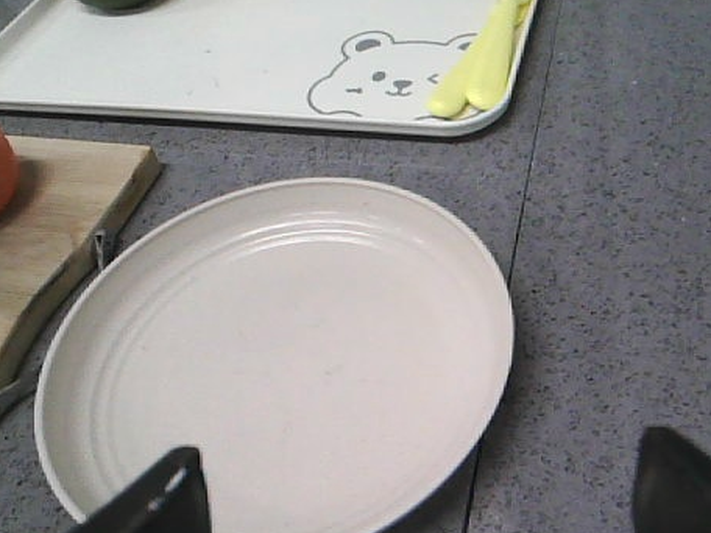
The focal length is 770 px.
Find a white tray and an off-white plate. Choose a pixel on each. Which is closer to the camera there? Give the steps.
White tray: at (275, 36), depth ~ 52.7 cm
Off-white plate: at (311, 329), depth ~ 35.2 cm
Comparison: 35.2 < 52.7
Closer: off-white plate
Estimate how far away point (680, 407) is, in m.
0.304
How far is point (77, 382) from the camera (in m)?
0.330
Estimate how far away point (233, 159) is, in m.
0.448
